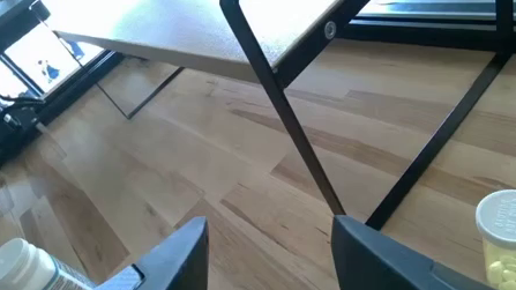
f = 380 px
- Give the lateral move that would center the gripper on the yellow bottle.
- 4.2 in to the right
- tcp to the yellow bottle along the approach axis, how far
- 1.8 in
